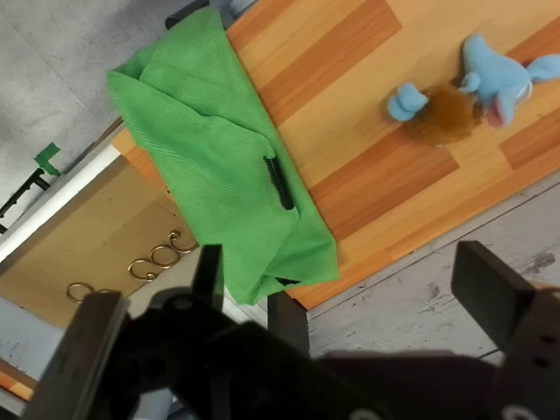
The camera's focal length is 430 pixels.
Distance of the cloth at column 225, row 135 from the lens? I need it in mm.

Around 321 millimetres.

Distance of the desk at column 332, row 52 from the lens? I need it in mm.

Around 297 millimetres.

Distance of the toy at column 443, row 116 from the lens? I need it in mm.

Around 293 millimetres.

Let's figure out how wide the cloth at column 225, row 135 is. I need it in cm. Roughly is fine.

Maybe 10 centimetres.

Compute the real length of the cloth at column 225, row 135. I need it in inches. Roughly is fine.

I'd say 9 inches.

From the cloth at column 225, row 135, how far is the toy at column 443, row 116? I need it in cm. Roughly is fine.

Approximately 15 centimetres.

